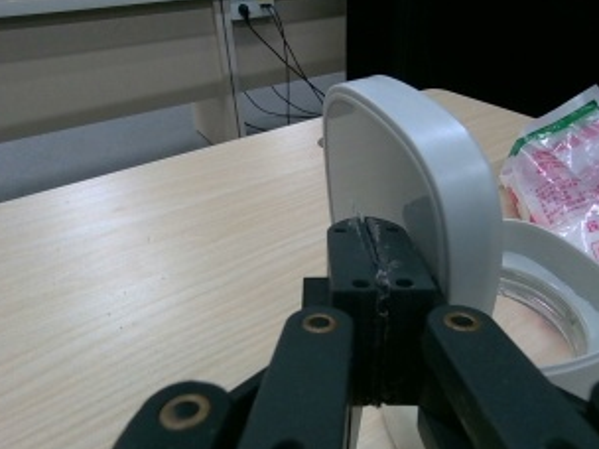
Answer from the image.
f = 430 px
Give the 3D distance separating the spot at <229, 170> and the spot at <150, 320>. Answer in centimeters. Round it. 22
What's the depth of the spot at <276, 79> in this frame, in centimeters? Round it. 175
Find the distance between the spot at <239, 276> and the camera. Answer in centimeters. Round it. 32
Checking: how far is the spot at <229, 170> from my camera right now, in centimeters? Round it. 47
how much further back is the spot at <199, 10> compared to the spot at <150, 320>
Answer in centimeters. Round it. 124
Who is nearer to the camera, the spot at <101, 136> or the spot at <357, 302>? spot at <357, 302>
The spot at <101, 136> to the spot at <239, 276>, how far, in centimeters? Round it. 218
